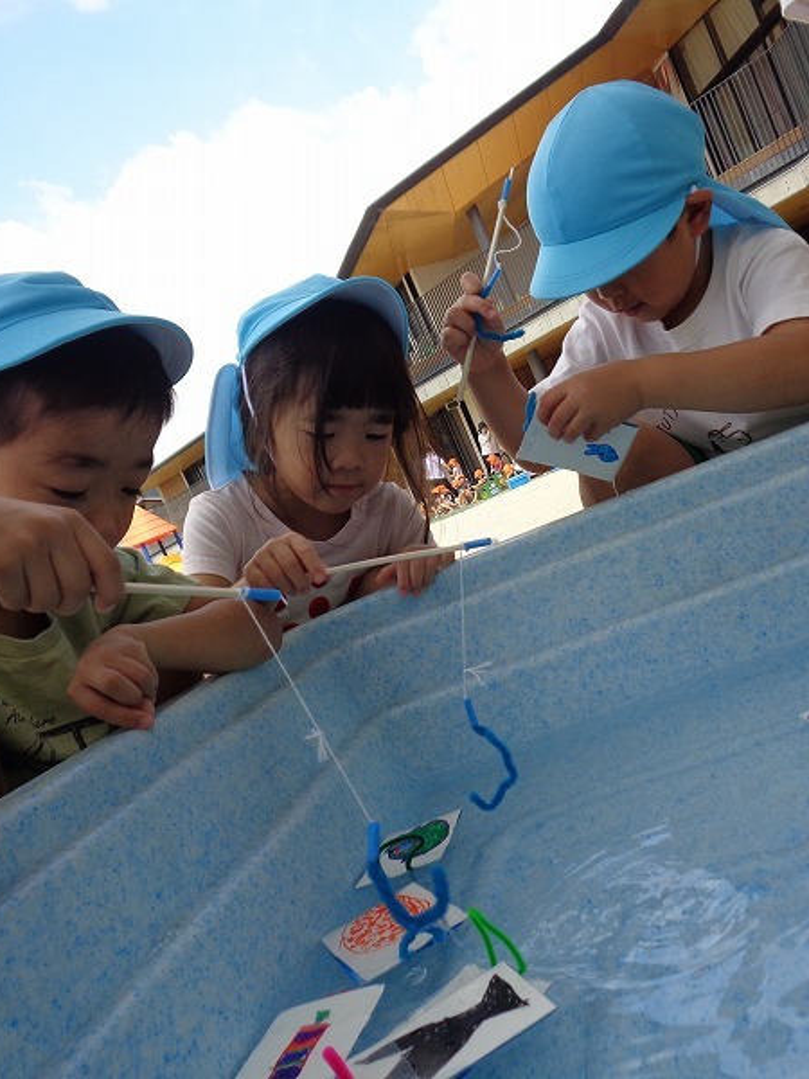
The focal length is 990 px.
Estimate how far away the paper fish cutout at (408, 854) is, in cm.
99.2
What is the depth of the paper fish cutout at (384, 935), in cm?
83.4
